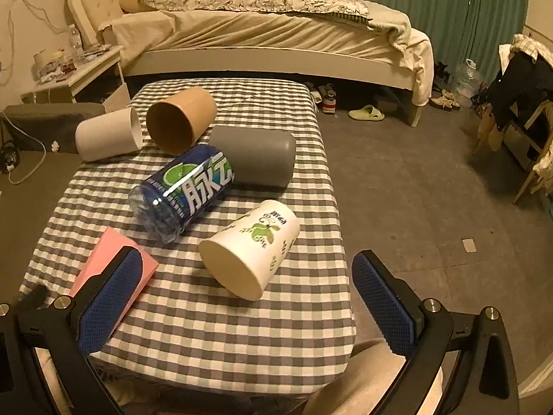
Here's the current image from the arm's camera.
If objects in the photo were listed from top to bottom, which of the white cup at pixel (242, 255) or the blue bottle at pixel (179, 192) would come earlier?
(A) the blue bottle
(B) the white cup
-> (A)
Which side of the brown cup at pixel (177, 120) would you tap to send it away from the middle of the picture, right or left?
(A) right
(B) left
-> (A)
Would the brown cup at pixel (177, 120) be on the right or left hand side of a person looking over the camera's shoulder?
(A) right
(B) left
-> (B)
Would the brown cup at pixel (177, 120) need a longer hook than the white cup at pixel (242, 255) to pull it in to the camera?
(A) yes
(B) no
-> (A)
